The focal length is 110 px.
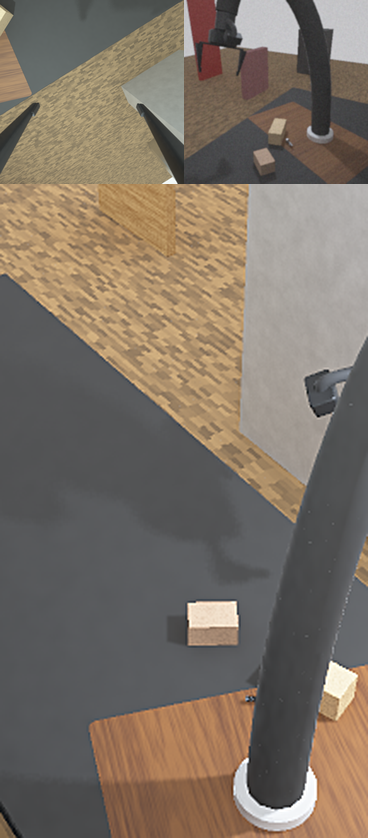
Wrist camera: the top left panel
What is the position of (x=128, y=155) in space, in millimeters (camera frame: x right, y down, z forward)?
(672, 1177, 2111)

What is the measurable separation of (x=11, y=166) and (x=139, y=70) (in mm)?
2019

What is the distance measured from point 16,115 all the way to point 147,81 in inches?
56.83

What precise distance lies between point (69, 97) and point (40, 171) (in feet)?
4.12

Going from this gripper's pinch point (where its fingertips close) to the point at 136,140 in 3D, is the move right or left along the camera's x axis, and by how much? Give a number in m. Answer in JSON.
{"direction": "right", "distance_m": 0.776}

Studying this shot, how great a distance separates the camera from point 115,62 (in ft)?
4.08

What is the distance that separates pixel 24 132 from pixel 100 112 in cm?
92.0

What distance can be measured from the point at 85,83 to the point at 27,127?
2.690 feet

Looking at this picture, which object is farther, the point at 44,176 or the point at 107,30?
the point at 44,176

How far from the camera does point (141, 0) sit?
30.5 centimetres

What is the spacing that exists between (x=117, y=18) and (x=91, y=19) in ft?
0.24

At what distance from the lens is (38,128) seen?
133.4cm

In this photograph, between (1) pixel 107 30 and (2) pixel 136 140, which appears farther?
(2) pixel 136 140

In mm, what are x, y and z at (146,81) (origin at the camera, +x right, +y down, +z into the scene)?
(593, -112, 1229)

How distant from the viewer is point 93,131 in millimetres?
1603

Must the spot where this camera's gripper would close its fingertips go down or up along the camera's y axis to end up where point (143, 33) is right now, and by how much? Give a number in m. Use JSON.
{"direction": "up", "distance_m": 0.623}

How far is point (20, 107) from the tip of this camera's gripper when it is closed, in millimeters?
1281

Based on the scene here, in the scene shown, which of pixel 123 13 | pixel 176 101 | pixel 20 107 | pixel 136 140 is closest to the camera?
pixel 123 13

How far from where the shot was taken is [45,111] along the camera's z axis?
4.148ft

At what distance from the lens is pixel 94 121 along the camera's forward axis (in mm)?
1519

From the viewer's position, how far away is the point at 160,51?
1.33 metres

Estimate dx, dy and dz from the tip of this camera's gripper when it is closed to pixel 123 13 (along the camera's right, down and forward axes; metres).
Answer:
(0.088, -0.224, 0.181)

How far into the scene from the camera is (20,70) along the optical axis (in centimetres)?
29.8

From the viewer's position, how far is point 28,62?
0.29m

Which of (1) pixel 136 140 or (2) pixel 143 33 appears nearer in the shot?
(2) pixel 143 33

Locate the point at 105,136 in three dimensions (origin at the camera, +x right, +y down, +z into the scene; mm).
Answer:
(199, 662, 1709)

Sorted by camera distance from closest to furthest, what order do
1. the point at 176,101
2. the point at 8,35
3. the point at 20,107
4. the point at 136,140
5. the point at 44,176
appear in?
the point at 8,35 → the point at 176,101 → the point at 20,107 → the point at 44,176 → the point at 136,140
